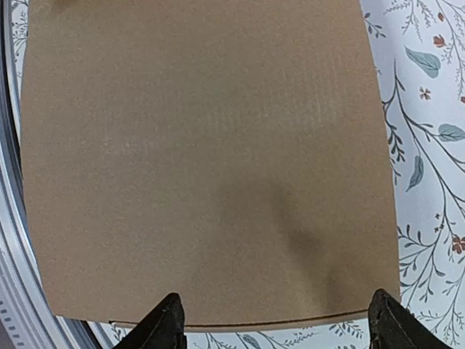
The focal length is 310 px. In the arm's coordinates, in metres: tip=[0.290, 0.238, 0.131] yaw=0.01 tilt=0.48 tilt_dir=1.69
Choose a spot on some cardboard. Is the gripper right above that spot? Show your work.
Cardboard: pixel (204, 153)
Spot straight below the gripper: (282, 257)
Gap right in the picture ≈ -0.039 m
Gap up in the picture ≈ 0.055 m
Picture right, in the arm's axes = (cos(yaw), sin(yaw)) = (cos(0.01), sin(0.01)) = (1.000, 0.010)
Picture up, in the arm's axes = (-sin(yaw), cos(yaw)) = (-0.010, 1.000)
Move = gap right · picture right + gap up · picture up = -0.039 · (1.000, 0.010) + 0.055 · (-0.010, 1.000) = (-0.040, 0.055) m
Target = tip + move = (0.290, 0.238) + (-0.040, 0.055) = (0.250, 0.293) m
Length of the move = √((-0.040)² + 0.055²) = 0.068 m
Lined up (within 0.02 m)? 0.068 ≥ 0.02, so no
